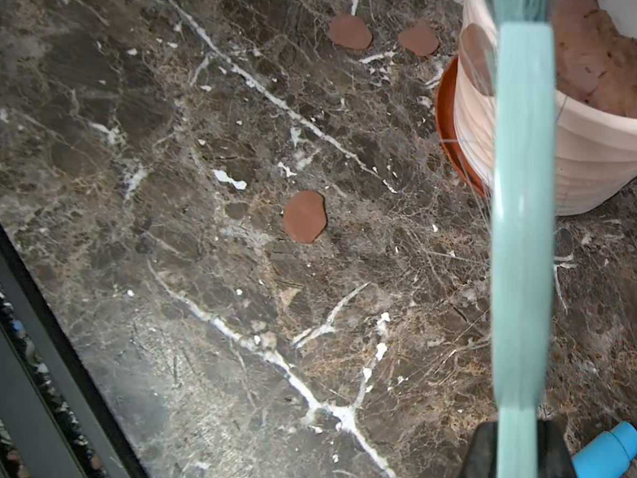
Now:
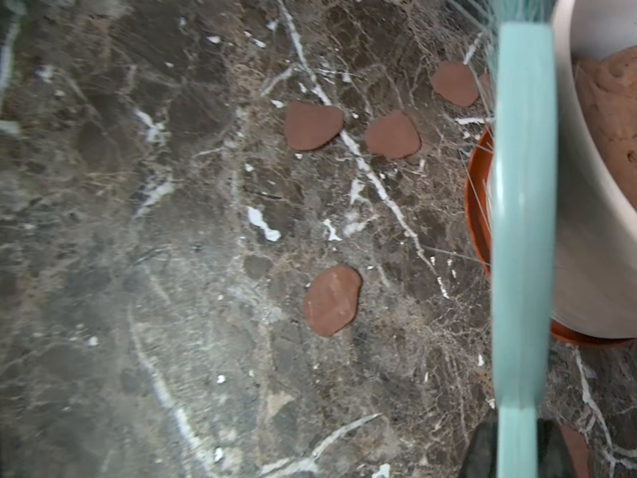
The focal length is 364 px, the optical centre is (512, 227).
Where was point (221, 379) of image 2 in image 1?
[239, 292]
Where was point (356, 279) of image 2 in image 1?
[319, 198]
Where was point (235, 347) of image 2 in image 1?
[241, 268]
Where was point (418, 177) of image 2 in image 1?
[343, 113]
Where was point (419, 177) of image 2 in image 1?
[344, 112]
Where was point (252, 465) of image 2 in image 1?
[284, 339]
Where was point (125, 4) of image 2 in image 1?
[43, 43]
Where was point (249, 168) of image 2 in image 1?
[202, 142]
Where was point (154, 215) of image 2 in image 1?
[139, 196]
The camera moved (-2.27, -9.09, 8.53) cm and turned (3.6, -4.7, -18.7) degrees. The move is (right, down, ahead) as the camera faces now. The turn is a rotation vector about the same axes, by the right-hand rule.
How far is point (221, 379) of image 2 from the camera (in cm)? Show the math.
Same point in image 1: (239, 292)
Lens distortion: small, but non-square pixels can throw off triangulation
Estimated depth ≈ 22.7 cm
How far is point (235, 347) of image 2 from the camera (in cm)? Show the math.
Same point in image 1: (241, 268)
Lens distortion: small, but non-square pixels can throw off triangulation
Estimated depth ≈ 23.4 cm
